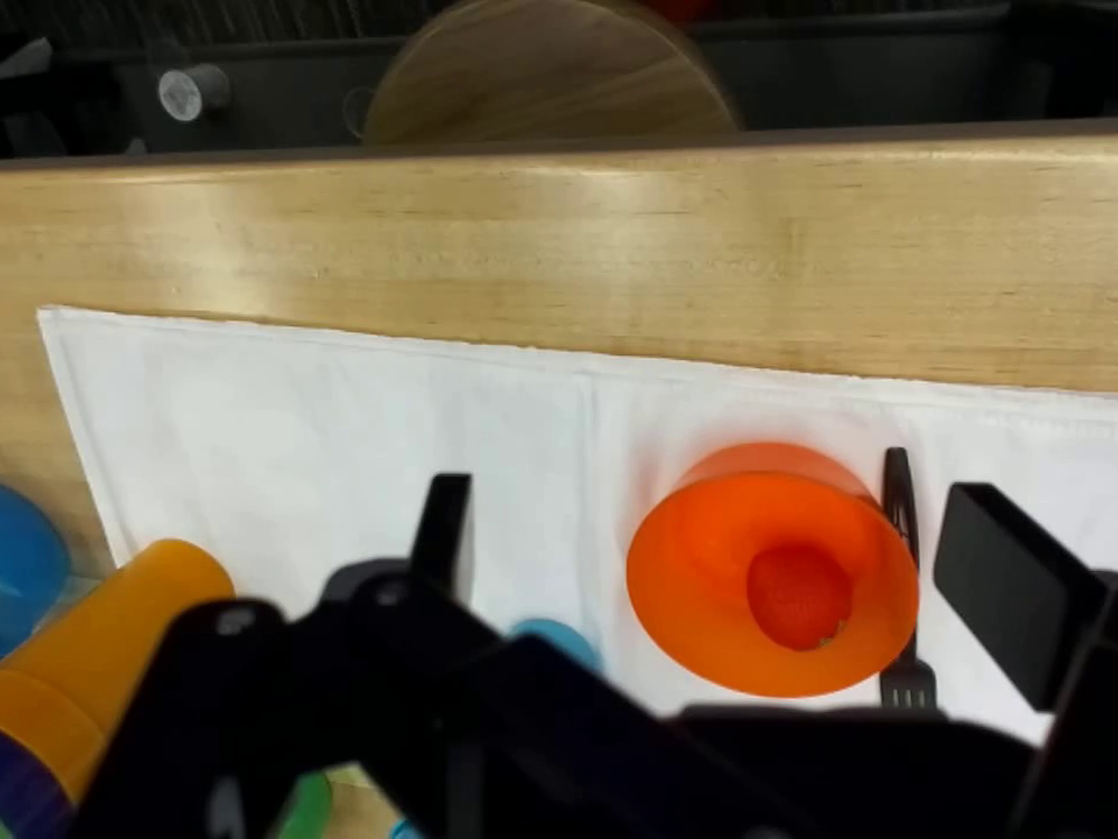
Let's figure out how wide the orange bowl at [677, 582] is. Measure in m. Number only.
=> 0.118
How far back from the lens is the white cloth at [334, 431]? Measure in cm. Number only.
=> 44.8
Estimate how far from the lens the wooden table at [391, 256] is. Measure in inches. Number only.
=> 15.5
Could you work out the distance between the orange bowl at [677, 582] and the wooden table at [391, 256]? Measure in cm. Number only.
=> 20.2
